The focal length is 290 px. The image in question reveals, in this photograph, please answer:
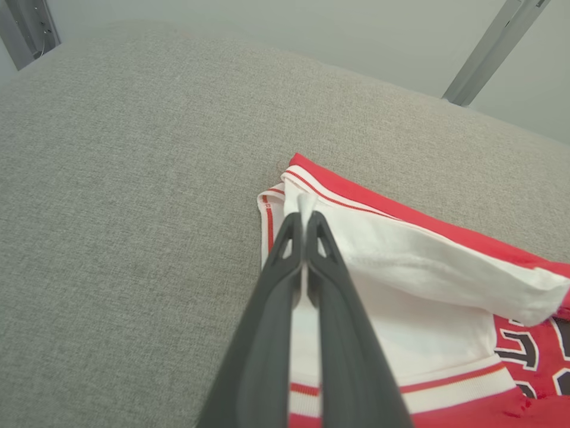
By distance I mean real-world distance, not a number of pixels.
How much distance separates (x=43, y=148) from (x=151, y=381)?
184mm

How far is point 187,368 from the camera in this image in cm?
15.4

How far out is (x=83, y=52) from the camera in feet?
0.97

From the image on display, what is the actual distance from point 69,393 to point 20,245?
0.09m

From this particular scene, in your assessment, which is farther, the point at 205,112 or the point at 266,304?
the point at 205,112

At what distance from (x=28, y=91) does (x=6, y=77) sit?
54.2 centimetres

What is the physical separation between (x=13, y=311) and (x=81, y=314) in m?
0.04

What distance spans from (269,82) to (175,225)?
197 millimetres

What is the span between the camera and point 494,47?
22.04 inches

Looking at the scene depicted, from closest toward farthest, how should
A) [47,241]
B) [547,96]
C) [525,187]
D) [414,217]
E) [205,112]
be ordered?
[47,241] < [414,217] < [205,112] < [525,187] < [547,96]

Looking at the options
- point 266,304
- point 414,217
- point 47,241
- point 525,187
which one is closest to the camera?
point 266,304

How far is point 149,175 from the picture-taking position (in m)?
0.21

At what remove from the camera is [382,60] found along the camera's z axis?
62.3 cm

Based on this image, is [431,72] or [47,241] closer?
[47,241]

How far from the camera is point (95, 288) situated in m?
0.17

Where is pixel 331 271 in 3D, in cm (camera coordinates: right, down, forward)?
(1.2, 1.5, 7.8)

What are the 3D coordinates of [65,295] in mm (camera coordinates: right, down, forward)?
(-121, 45, 162)

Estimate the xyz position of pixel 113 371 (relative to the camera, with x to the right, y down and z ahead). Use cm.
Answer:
(-8.7, 8.0, 14.9)

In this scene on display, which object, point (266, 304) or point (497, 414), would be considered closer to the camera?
point (266, 304)

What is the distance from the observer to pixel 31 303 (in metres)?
0.16

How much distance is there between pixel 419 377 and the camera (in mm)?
165

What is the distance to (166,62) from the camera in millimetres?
299

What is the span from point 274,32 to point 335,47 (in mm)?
137
